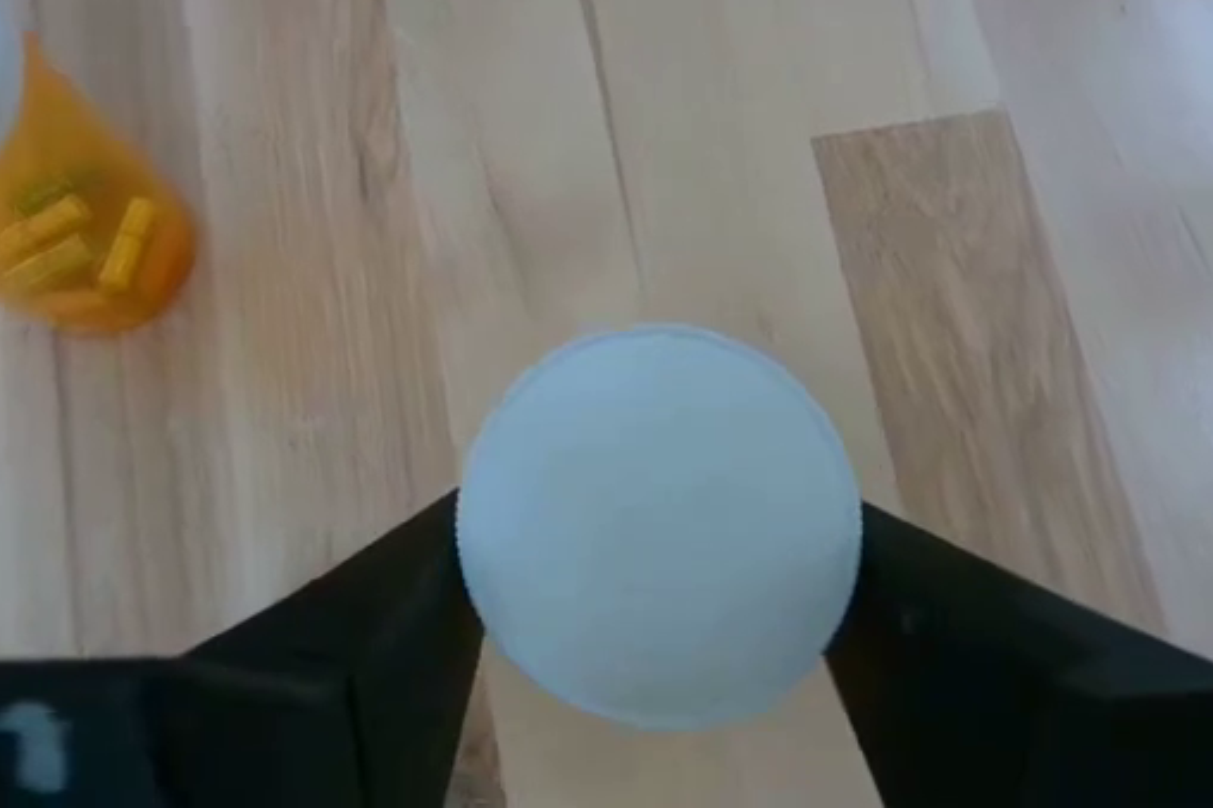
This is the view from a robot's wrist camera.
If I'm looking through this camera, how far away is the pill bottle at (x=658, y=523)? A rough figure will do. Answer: roughly 8 centimeters
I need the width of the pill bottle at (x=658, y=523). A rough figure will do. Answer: roughly 4 centimeters
